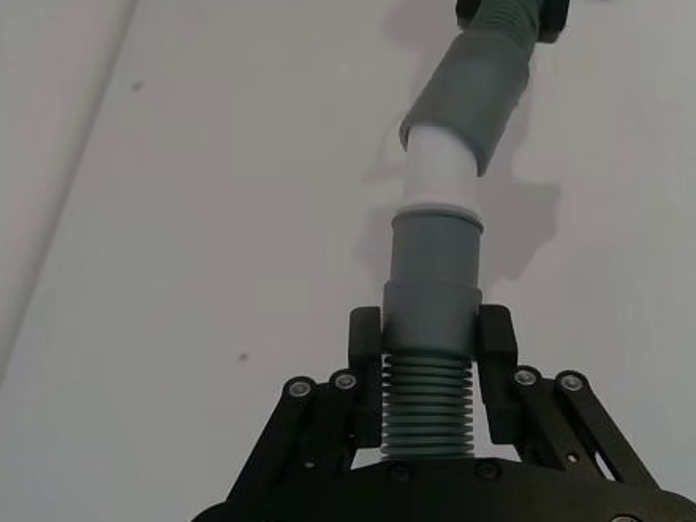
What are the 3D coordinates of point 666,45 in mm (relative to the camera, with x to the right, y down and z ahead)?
(192, -130, 356)

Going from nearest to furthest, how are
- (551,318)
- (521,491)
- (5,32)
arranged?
1. (521,491)
2. (551,318)
3. (5,32)

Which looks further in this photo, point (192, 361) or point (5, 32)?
point (5, 32)

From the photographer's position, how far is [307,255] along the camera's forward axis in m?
0.34

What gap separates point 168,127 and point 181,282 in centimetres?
14.6

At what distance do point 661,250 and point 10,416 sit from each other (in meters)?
0.33

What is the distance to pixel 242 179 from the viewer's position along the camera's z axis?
39.4cm

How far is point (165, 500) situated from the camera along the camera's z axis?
27.5 cm

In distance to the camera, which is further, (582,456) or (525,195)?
(525,195)

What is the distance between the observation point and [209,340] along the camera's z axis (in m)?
0.32

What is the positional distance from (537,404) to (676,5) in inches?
13.74

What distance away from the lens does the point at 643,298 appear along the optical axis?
271 millimetres

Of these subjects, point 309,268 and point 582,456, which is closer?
point 582,456

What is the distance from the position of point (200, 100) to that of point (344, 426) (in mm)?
377

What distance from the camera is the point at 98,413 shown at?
1.031 ft

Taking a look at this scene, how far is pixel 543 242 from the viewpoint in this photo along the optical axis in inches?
11.96

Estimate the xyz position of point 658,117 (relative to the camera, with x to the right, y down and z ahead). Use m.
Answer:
(0.172, -0.079, 0.328)

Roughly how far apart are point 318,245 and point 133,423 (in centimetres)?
12.6

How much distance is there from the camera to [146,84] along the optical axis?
1.610 ft

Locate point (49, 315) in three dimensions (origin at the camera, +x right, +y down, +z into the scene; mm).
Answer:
(-166, 31, 366)

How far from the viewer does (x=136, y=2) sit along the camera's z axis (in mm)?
578

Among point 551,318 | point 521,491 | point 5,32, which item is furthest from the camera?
point 5,32

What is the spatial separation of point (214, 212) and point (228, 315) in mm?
79
